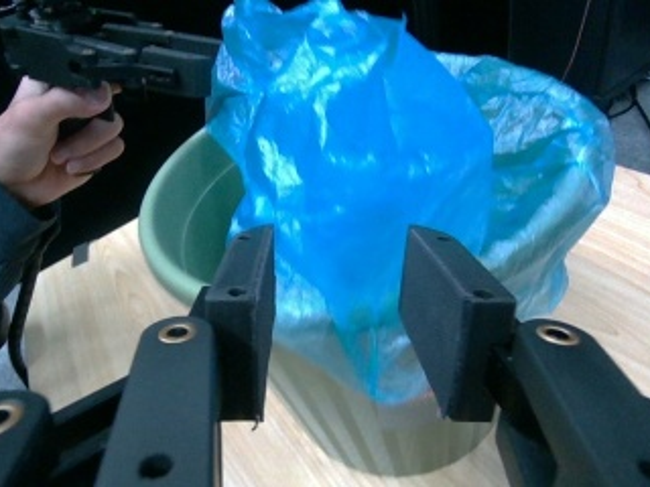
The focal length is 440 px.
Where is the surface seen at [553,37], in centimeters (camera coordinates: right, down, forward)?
(69.4, -63.0, 138.8)

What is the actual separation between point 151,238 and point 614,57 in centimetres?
164.9

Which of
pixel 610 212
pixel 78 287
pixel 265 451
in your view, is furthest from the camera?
pixel 78 287

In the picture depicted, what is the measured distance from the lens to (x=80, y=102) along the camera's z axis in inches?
10.59

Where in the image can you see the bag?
[344, 193]

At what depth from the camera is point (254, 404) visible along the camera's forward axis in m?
0.078

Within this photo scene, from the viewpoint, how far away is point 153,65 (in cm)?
25.1

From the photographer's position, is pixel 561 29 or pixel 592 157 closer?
pixel 592 157

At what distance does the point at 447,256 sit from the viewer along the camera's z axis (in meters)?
0.092

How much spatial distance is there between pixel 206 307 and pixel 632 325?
360 millimetres

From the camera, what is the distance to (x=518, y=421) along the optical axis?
2.83 inches

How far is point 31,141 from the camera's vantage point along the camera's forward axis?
0.919ft

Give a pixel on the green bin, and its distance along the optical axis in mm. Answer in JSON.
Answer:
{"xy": [181, 226], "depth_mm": 252}

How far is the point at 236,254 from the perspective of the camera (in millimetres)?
90

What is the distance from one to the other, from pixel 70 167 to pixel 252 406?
30.0cm

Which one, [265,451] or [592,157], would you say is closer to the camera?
[592,157]

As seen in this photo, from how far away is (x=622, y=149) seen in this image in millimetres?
1446

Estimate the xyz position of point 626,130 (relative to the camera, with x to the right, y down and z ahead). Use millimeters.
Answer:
(988, -371, 1512)

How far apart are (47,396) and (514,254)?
0.436 metres
